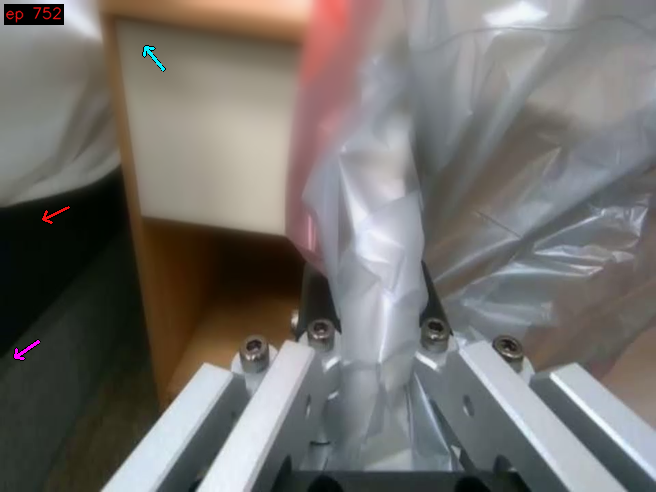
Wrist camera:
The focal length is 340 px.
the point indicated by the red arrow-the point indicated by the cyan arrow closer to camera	the point indicated by the cyan arrow
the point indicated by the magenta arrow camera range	34 centimeters
